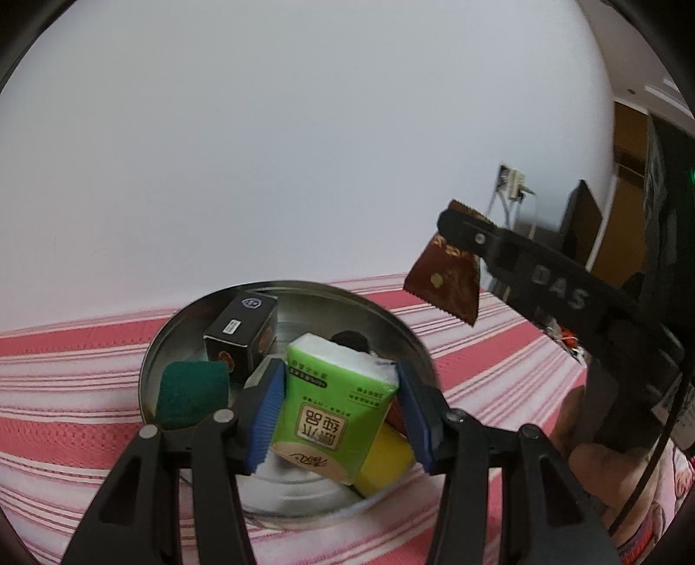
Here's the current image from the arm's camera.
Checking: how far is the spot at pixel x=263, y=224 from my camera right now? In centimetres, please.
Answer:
Around 36.1 centimetres.
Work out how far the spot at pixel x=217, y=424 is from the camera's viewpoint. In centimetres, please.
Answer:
Maybe 6.9 centimetres.
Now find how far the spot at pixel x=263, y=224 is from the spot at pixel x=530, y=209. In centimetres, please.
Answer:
My estimate is 76.5 centimetres.
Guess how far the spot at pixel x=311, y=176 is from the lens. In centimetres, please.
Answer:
It's about 35.7 centimetres away.
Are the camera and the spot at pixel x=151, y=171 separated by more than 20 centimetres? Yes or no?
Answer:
yes
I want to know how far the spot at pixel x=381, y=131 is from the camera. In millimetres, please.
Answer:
358 millimetres.
